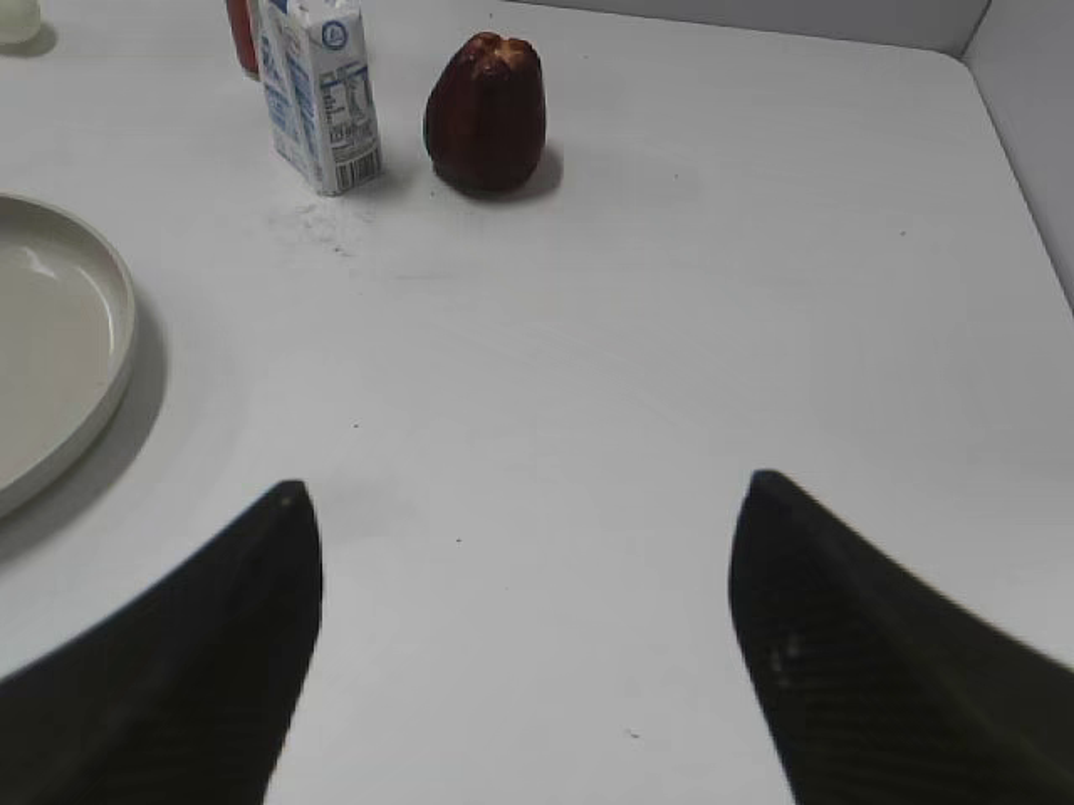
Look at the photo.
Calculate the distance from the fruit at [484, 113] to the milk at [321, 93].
About 8.8 cm.
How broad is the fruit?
About 7.1 cm.
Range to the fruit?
About 46.1 cm.
